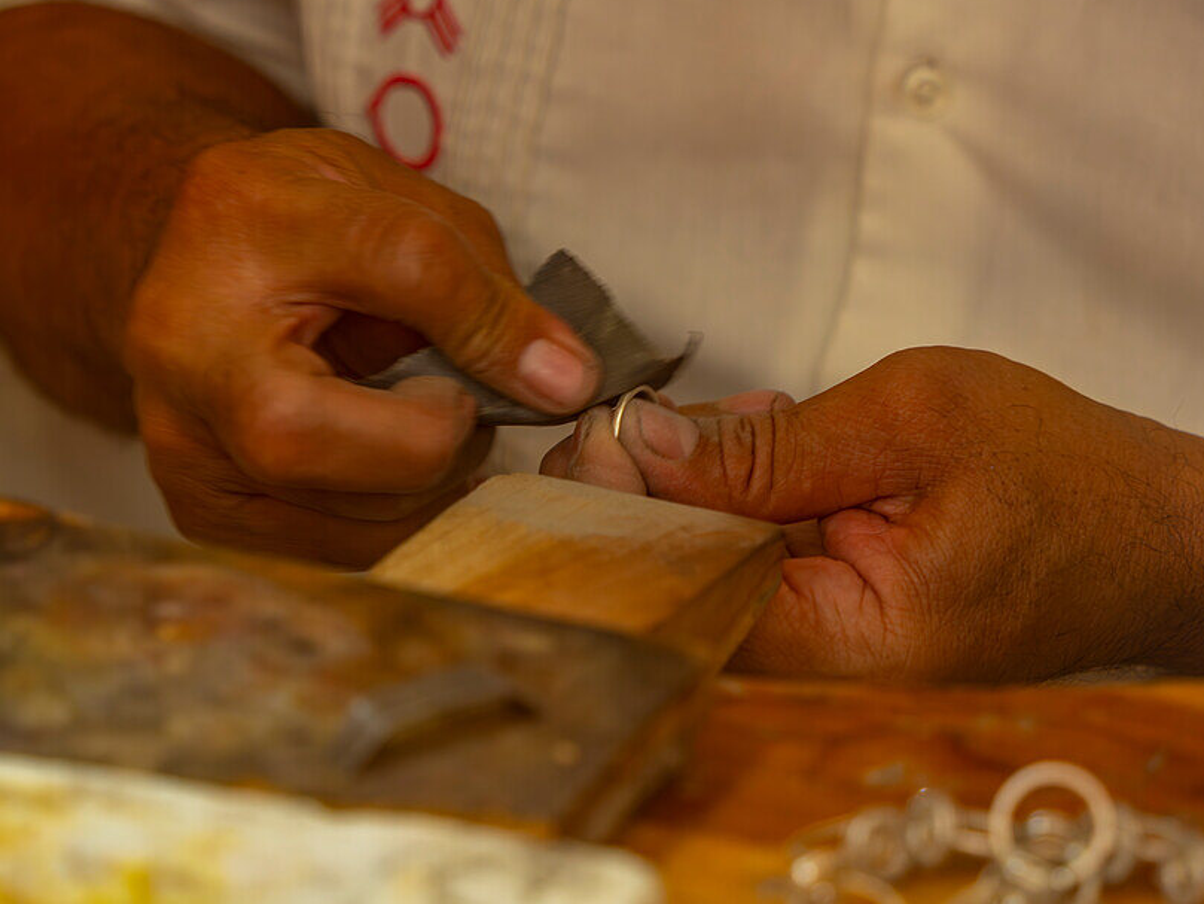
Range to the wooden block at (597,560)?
18.8 inches, roughly.
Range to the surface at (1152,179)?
26.5 inches, roughly.
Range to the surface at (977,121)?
26.8 inches, roughly.
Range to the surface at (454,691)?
16.1 inches, roughly.
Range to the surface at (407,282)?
22.5 inches, roughly.
